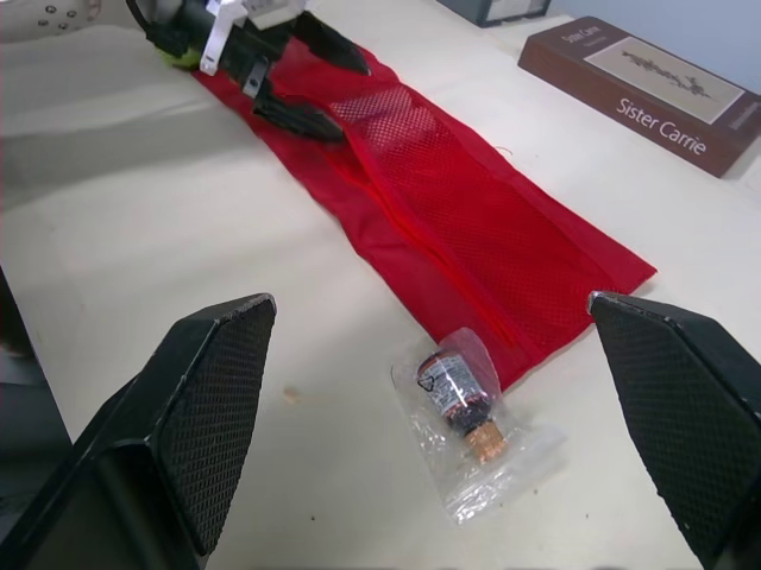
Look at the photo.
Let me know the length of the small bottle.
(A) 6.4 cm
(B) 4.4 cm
A
